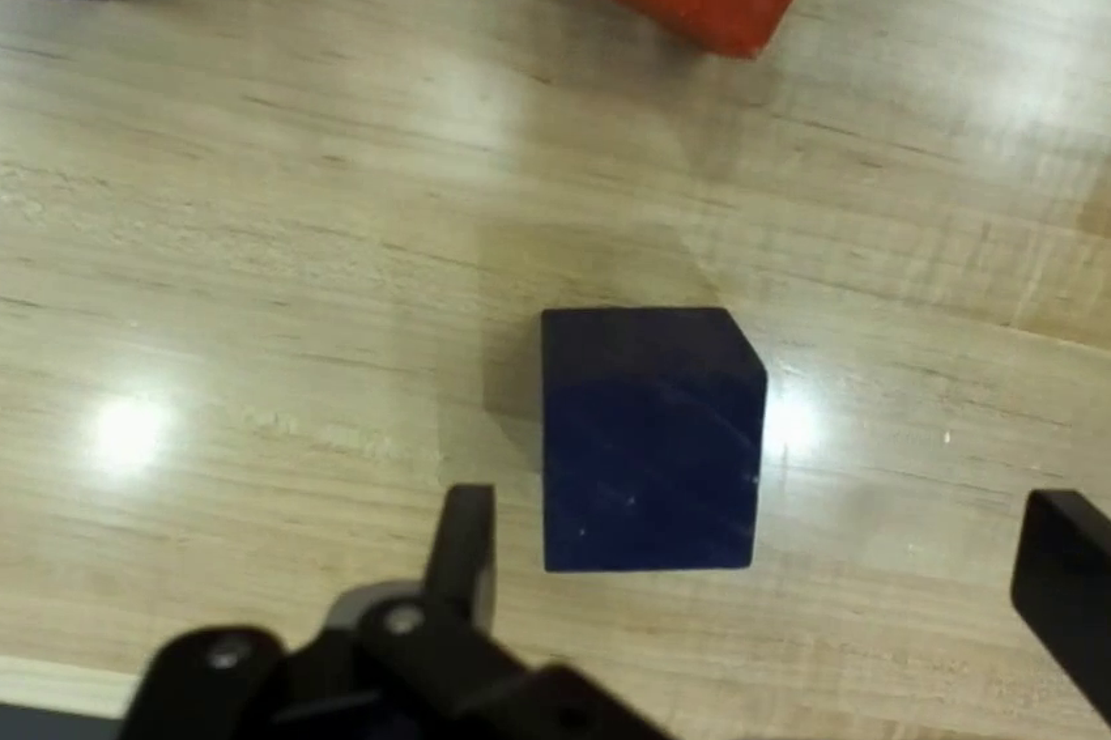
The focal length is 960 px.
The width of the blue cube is 5.0 centimetres.
